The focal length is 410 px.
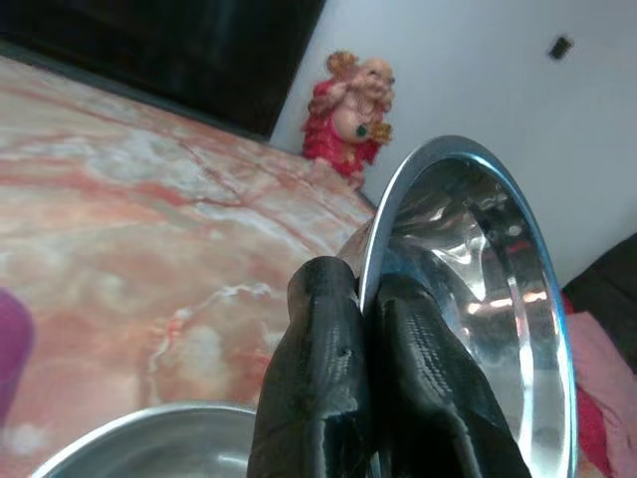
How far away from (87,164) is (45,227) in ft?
0.486

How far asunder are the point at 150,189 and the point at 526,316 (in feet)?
1.394

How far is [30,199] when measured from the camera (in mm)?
362

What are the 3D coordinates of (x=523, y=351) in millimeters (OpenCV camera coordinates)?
(97, 54, 191)

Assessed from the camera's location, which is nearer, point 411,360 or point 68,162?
point 411,360

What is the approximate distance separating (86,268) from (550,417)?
0.330m

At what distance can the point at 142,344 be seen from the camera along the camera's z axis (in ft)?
0.924

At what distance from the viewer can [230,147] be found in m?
0.751

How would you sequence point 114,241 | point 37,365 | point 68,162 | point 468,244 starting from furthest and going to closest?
point 68,162
point 114,241
point 37,365
point 468,244

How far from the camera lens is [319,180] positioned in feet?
2.721

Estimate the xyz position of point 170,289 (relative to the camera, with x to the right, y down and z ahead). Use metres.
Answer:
(-0.130, 0.043, 0.342)

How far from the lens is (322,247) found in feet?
1.808

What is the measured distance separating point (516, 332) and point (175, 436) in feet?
0.590

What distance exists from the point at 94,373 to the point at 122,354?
0.93 inches

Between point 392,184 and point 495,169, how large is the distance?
7.8 cm

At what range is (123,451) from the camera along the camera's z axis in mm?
188

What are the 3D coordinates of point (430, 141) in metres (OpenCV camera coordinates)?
(0.032, -0.029, 0.119)

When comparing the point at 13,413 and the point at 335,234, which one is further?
the point at 335,234

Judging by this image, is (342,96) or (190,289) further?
(342,96)

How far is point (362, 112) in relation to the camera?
1.323 m

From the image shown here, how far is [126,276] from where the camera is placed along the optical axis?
33.3 cm

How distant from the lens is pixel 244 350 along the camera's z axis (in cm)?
32.0

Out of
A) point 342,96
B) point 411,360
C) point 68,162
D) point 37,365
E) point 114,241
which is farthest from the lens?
point 342,96
